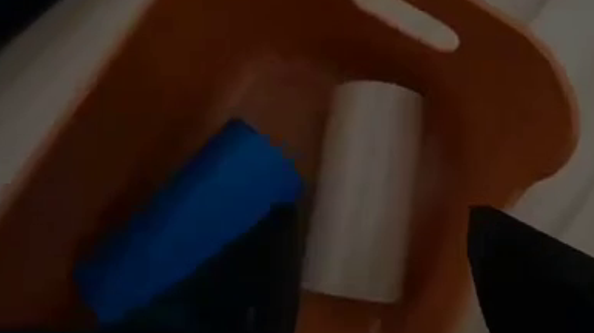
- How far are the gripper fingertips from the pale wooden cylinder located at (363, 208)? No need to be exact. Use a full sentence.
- The gap from the gripper tips to the pale wooden cylinder located at (363, 208) is around 21 mm.
